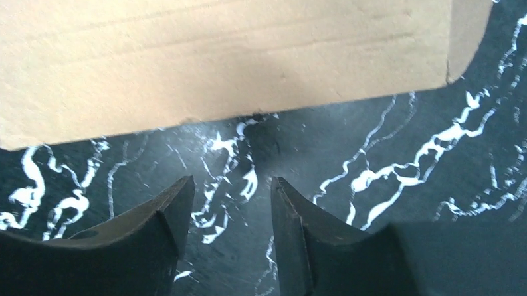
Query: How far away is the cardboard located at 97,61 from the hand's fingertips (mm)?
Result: 98 mm
